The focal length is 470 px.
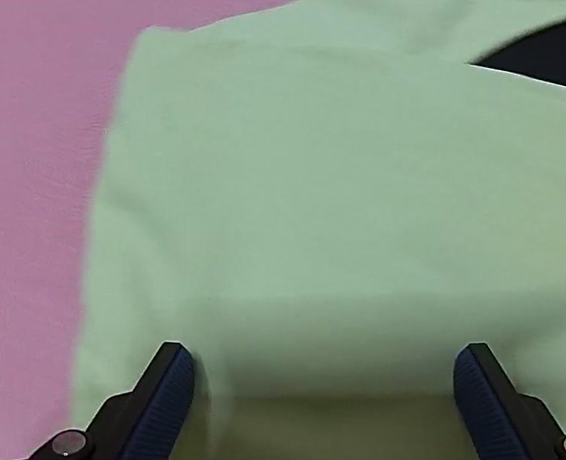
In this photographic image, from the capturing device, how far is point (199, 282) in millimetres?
116

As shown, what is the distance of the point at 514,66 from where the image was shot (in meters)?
0.122

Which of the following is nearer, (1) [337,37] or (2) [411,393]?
(2) [411,393]

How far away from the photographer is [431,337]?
0.332ft

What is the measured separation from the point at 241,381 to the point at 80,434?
4.4 cm

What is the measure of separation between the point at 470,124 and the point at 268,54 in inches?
2.63

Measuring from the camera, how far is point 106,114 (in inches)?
6.50

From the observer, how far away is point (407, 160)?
0.114 m

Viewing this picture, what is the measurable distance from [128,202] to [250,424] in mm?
70

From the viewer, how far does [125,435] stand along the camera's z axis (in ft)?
0.255

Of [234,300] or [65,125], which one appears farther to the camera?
[65,125]

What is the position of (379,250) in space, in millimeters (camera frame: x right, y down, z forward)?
(22, 5, 107)

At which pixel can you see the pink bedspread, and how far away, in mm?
(15, 63), 199 mm

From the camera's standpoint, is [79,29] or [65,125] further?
[79,29]

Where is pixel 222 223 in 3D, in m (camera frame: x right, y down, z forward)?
(-0.015, -0.002, 0.119)

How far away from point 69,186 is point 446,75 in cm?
12.9

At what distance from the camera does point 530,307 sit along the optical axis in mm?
98

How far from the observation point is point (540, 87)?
11.7 centimetres
